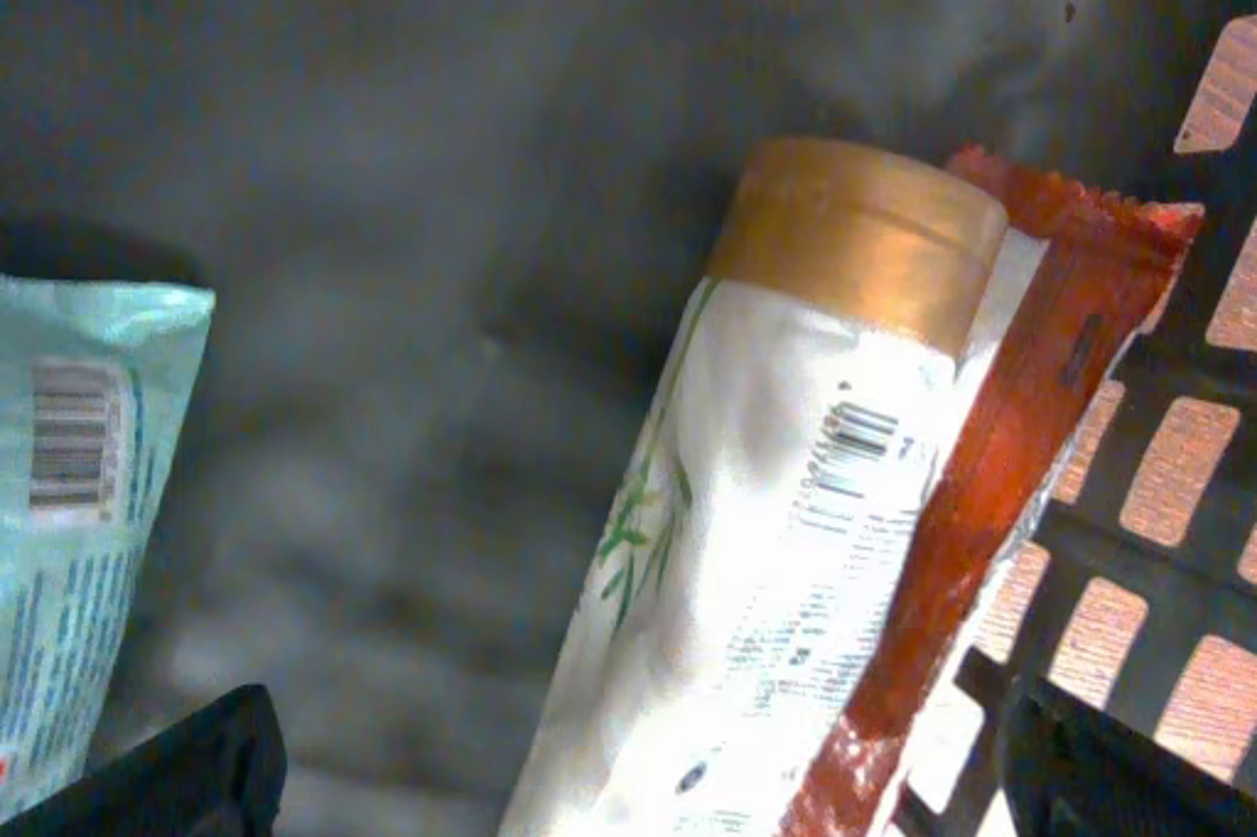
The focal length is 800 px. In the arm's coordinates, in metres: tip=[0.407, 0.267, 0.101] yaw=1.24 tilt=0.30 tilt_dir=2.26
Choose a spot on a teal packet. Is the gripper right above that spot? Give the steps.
Teal packet: pixel (23, 371)
Spot straight below the gripper: (592, 557)
Gap right in the image ≈ -0.090 m
Gap up in the image ≈ 0.037 m
Image right, in the arm's axes = (cos(yaw), sin(yaw)) = (cos(1.24), sin(1.24)) = (0.325, 0.946)
Image up, in the arm's axes = (-sin(yaw), cos(yaw)) = (-0.946, 0.325)
Move = gap right * image right + gap up * image up = -0.090 * (0.325, 0.946) + 0.037 * (-0.946, 0.325) = (-0.064, -0.073) m
Goal = tip + move = (0.407, 0.267) + (-0.064, -0.073) = (0.343, 0.194) m
Distance to move = sqrt((-0.064)^2 + (-0.073)^2) = 0.097 m
Lined up (within 0.02 m)? 0.097 >= 0.02, so no
